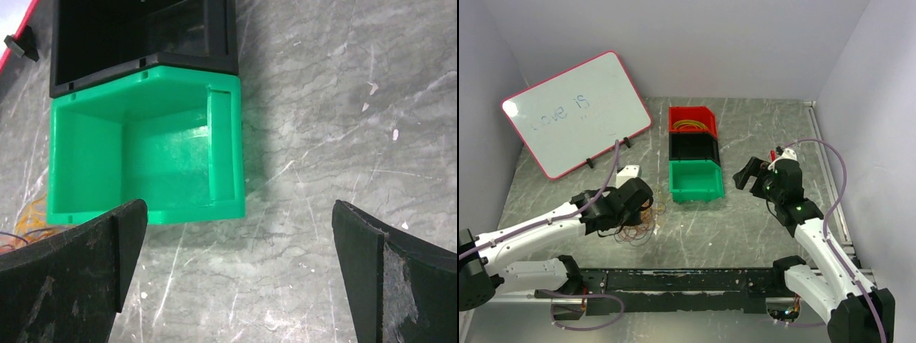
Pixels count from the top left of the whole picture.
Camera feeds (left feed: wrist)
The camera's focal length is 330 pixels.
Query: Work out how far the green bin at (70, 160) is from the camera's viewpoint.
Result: Approx. 13 inches.
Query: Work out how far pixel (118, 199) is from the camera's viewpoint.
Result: Approx. 15 inches.
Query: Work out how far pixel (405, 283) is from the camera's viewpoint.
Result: Approx. 3 inches.
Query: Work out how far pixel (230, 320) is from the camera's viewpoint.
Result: Approx. 12 inches.
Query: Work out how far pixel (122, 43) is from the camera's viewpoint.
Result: Approx. 15 inches.
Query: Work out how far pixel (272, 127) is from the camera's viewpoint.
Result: Approx. 11 inches.
